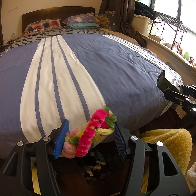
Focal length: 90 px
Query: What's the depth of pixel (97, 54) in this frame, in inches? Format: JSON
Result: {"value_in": 14.8}
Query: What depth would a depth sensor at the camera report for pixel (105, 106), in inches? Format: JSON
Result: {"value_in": 8.3}
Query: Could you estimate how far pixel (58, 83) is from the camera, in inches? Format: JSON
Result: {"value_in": 8.9}
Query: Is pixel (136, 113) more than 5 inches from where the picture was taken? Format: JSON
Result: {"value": true}
